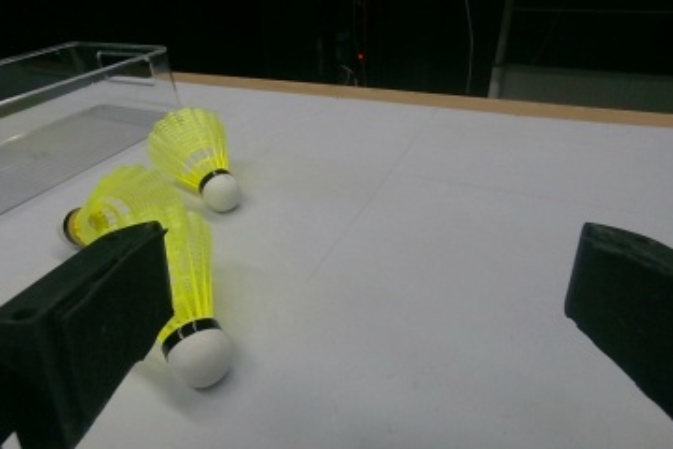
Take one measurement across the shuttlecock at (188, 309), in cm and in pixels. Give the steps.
Actual span ≈ 8.4 cm
Edge pixels: (169, 212), (204, 386)
Span in the image = √((204 - 169)² + (386 - 212)²) = 177 px
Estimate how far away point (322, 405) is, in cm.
17.0
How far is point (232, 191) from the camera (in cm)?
28.4
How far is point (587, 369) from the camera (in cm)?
17.6
